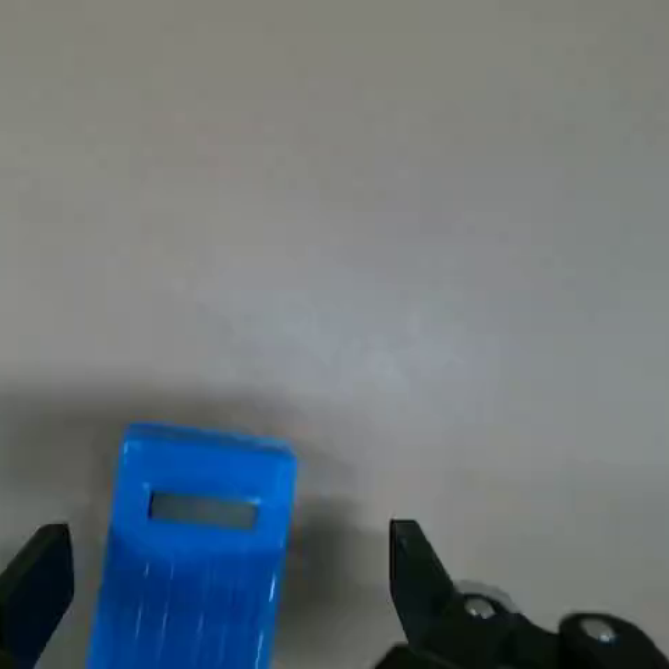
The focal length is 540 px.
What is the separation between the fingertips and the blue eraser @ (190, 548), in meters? 0.015 meters, roughly.
